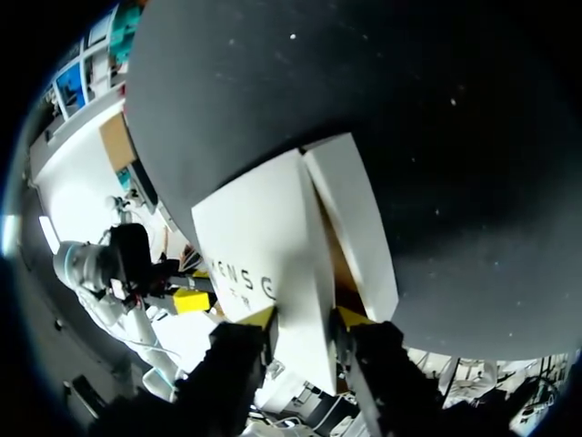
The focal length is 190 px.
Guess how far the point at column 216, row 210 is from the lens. Its depth is about 0.143 metres.
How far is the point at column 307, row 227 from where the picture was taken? Roughly 0.080 metres from the viewpoint.
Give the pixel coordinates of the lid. column 264, row 247
